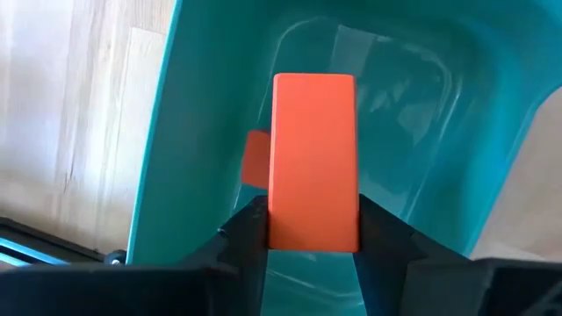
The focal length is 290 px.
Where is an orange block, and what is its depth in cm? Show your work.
Location: (313, 194)
Edge pixels: (313, 74), (313, 250)
Apparent size = 250 - 74 = 176 px
Physical size ~ 5.8 cm
Distance from the camera = focal length * physical size / apparent size = 290 * 5.8 / 176 = 9.6 cm
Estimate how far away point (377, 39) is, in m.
0.162
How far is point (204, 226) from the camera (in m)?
0.168
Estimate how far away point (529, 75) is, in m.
0.122
